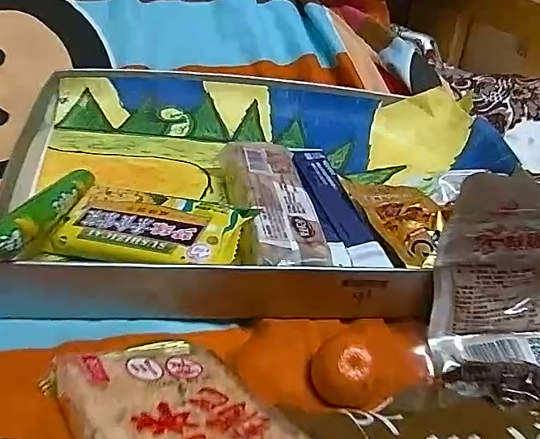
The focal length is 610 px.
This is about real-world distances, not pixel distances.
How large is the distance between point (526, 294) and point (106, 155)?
28.2cm

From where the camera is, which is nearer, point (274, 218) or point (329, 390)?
point (329, 390)

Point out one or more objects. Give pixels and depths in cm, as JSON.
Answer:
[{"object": "rice cracker pack", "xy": [190, 435], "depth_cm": 19.4}, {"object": "tangerine", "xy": [346, 370], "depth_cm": 25.8}, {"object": "tin tray", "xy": [202, 293], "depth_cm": 27.9}]

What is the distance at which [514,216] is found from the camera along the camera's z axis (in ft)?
0.860

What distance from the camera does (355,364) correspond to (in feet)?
0.854

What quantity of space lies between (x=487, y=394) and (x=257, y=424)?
0.116m

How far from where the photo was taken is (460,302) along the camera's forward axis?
290mm

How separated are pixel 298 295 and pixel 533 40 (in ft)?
1.769

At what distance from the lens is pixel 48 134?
16.27 inches

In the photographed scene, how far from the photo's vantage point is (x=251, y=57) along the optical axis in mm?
536

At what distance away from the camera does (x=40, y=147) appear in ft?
1.279

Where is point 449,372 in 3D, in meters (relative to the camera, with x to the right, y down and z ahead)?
(0.087, 0.071, 0.272)

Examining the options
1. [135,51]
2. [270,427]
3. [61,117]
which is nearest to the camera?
[270,427]

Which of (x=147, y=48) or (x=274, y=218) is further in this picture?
(x=147, y=48)

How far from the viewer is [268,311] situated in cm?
29.1

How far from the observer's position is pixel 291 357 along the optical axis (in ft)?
0.904

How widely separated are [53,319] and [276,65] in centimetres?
34.7

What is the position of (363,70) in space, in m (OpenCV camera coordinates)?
(0.089, -0.143, 0.556)
